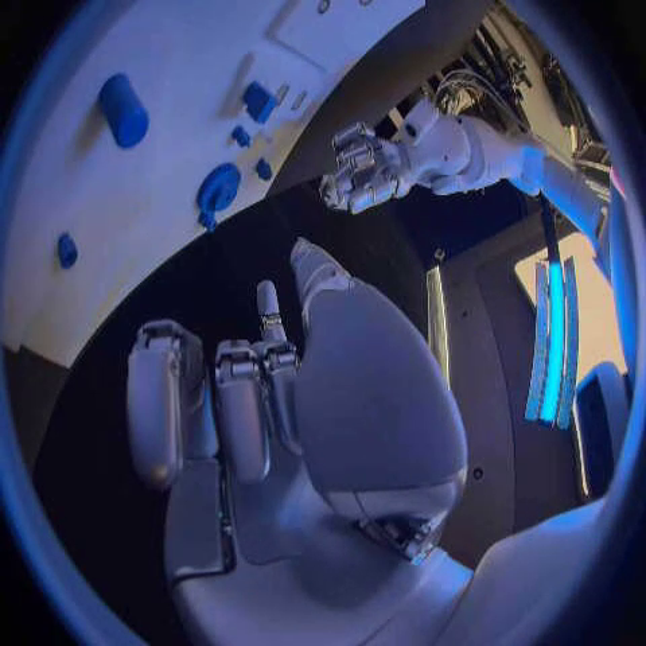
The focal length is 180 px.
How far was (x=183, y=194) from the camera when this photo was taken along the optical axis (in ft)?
0.453

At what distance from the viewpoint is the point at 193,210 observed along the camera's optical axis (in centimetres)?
17.2

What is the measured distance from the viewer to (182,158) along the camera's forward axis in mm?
101

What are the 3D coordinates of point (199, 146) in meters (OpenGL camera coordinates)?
(-0.104, 0.124, -0.109)

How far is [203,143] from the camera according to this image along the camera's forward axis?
0.110 meters

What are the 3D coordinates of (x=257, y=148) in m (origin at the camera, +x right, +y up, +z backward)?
(-0.077, 0.178, -0.183)

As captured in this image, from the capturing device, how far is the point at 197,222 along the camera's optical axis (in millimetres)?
199

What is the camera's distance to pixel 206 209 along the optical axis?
17.9 centimetres

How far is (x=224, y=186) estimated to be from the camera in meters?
0.170

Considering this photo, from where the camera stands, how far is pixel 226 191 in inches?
7.04

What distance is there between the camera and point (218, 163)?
14.9 centimetres
